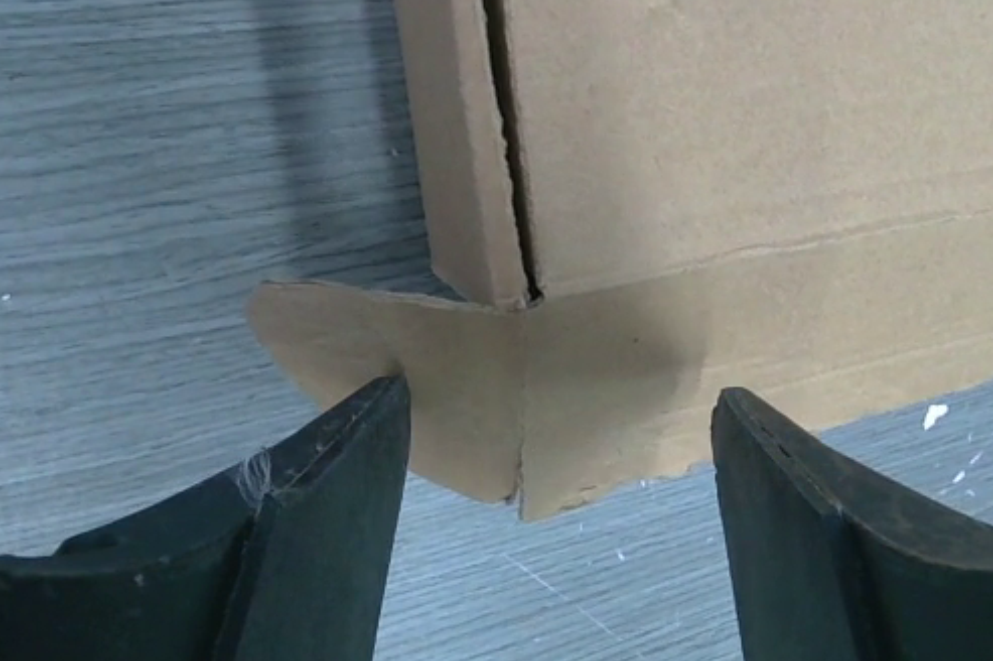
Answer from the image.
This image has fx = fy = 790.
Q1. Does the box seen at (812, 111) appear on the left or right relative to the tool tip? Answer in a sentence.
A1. Relative to my fingers, the box is on my right.

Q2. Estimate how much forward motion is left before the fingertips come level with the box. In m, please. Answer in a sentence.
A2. Counting only the direction the gripper points, the box is ahead of the jaw tips by 0.037 m.

